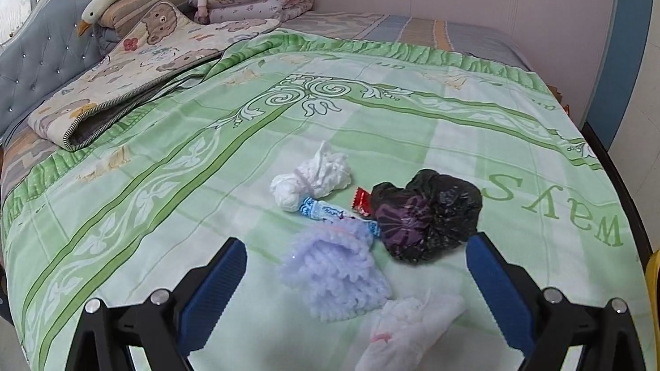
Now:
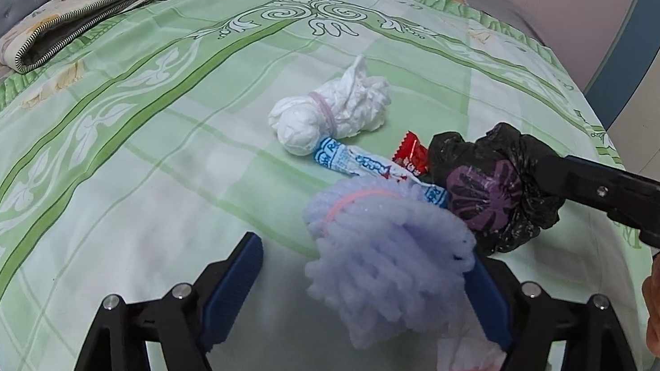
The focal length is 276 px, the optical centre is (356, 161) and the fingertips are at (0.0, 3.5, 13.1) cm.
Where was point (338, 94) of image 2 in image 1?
[311, 169]
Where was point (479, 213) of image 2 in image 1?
[397, 233]
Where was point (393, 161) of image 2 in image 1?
[349, 208]
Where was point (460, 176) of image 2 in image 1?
[382, 210]
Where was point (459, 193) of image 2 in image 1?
[383, 221]
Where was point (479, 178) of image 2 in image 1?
[394, 210]
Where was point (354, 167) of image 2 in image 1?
[323, 214]
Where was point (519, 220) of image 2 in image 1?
[433, 235]
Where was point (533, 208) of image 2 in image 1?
[442, 225]
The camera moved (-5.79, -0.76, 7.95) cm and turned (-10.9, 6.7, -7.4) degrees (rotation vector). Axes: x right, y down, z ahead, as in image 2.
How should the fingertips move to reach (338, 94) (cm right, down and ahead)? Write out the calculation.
Same point in image 1: (311, 169)
Lens distortion: small
Without the rotation = (311, 169) rotated by (10.9, -6.7, 7.4) degrees = (279, 107)
Shift in x = 279 - 338 = -59 px
Pixels from centre = 279 - 356 = -77 px
Depth = (focal length · move right - pixels from centre · move ahead) / shift = (276 · (-5.79) - (-77) · 7.95) / (-59) = (-1598.04 - (-612.15)) / (-59) = -985.89 / (-59) = 16.7 cm
Right of the camera = (x - centre x) · depth / focal length = (338 - 356) · 16.7 / 276 = -1.1 cm
Down from the camera = (y - centre y) · depth / focal length = (94 - 161) · 16.7 / 276 = -4.1 cm
From the fingertips = (right, down, depth) - fingertips = (-1.1, -4.1, 16.7) - (0.0, 3.5, 13.1) = (-1.1, -7.6, 3.6) cm
Between the fingers? no
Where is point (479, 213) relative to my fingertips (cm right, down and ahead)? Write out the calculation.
Same point in image 1: (397, 233)
Lens distortion: too large to triangulate
Estimated depth ≈ 11.8 cm
Right of the camera ≈ 5.8 cm
Down from the camera ≈ 2.4 cm
From the fingertips = (right, down, depth) - fingertips = (5.8, 2.4, 11.8) - (0.0, 3.5, 13.1) = (5.8, -1.1, -1.3) cm
Between the fingers? no
